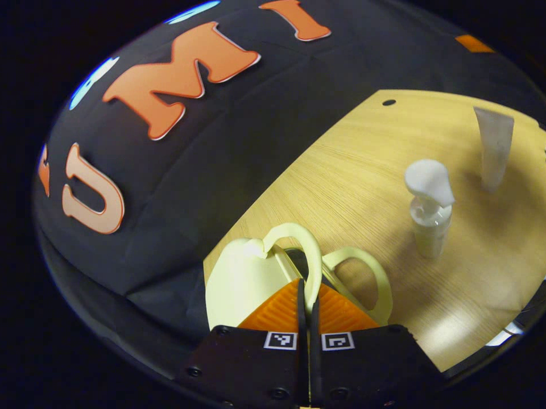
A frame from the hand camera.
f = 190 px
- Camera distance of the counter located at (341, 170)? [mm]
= 439
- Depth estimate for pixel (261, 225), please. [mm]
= 547
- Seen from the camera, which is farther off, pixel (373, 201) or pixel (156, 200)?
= pixel (156, 200)
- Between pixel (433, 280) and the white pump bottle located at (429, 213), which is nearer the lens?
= white pump bottle located at (429, 213)
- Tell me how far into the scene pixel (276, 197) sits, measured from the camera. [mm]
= 576
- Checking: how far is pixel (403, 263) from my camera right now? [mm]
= 219
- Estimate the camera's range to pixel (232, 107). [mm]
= 425
